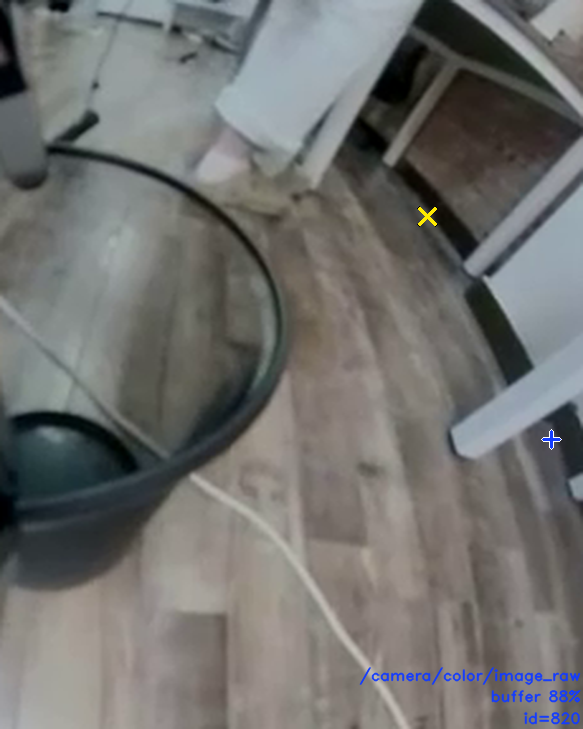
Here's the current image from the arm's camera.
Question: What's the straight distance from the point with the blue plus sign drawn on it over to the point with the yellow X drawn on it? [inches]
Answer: around 46.9 in

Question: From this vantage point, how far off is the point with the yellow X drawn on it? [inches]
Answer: around 72.8 in

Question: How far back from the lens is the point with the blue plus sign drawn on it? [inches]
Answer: around 40.2 in

